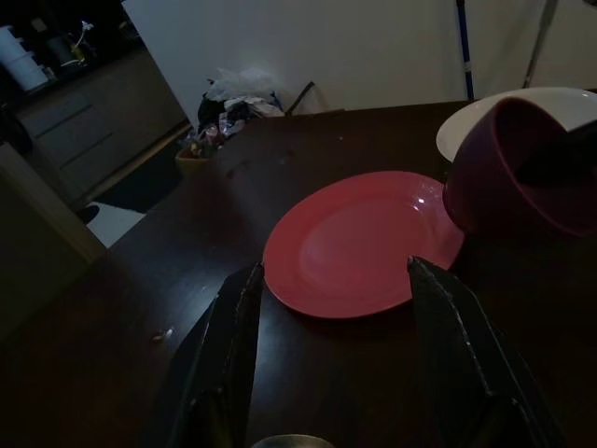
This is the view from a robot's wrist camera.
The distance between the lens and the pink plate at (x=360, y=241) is 0.402 m.
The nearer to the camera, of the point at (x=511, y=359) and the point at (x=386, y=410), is the point at (x=511, y=359).
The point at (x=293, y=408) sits 0.286 m from the camera.
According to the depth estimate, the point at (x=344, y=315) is 0.319 m from the camera.
